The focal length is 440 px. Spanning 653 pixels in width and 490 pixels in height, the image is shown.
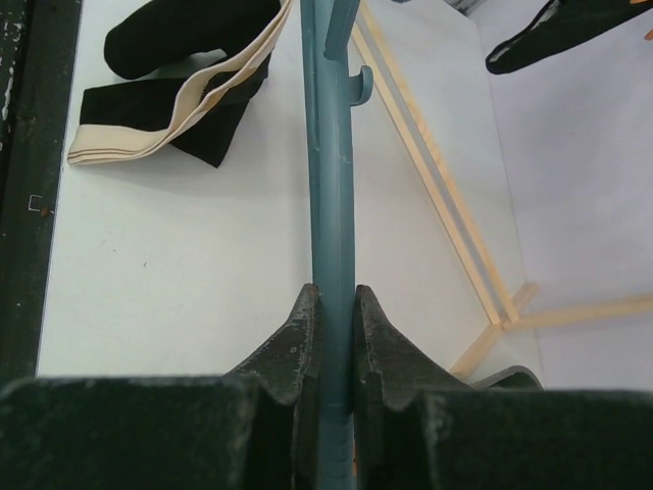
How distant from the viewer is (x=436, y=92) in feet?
2.439

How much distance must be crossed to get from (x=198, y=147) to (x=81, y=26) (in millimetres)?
146

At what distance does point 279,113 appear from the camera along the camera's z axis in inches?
20.35

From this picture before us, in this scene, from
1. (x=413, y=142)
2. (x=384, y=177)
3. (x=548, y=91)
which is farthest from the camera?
(x=548, y=91)

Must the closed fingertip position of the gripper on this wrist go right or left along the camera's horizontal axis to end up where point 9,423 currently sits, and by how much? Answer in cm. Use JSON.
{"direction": "left", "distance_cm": 2.9}

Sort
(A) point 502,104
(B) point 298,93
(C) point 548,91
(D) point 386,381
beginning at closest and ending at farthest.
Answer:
(D) point 386,381
(B) point 298,93
(C) point 548,91
(A) point 502,104

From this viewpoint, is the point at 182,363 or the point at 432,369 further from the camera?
the point at 182,363

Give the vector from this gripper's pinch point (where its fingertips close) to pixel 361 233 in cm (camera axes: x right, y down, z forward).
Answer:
(3.9, -3.2, 39.6)

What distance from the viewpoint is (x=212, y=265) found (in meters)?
0.418

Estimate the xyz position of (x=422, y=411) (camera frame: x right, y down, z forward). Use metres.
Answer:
(0.007, 0.013, 0.034)

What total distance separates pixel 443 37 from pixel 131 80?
2.004 ft

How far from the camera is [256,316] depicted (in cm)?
43.1

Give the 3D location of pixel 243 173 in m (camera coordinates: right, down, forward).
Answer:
(-0.087, -0.076, 0.467)

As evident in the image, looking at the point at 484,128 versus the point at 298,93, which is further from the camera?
the point at 484,128

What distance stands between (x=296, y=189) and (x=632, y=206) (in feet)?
1.684

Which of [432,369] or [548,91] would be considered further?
[548,91]

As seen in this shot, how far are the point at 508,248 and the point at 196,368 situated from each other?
1.869 feet

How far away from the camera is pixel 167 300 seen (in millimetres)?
386

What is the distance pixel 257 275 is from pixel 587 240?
548 mm

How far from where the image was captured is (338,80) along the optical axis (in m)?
0.127

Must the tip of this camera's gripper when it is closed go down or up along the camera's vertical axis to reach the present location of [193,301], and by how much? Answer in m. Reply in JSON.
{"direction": "down", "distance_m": 0.034}

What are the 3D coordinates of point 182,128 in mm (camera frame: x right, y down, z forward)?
(-116, -94, 357)

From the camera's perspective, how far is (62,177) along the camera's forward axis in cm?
36.4

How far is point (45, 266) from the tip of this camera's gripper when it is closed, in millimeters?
296

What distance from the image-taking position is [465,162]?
73.7cm

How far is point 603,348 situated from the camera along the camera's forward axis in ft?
2.124

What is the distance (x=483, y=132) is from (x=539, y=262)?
0.848 feet
